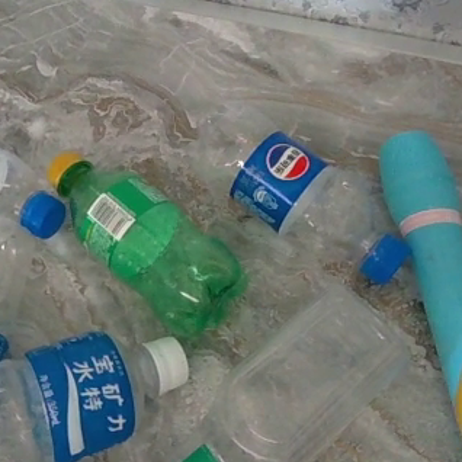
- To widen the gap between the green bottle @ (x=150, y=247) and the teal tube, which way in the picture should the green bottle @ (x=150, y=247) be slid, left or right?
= left
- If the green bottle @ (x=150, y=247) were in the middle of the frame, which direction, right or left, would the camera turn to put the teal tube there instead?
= right
